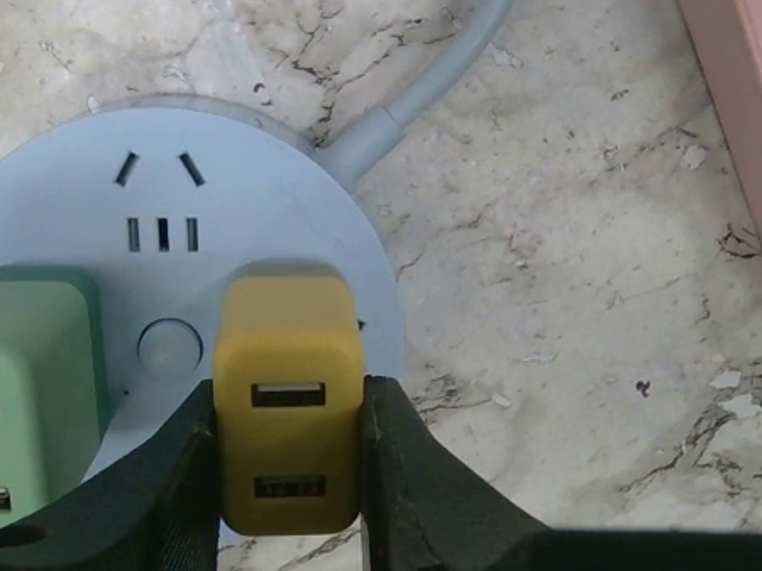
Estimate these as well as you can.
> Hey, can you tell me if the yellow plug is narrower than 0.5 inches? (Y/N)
N
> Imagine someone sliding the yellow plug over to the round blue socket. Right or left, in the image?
left
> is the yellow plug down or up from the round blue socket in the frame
down
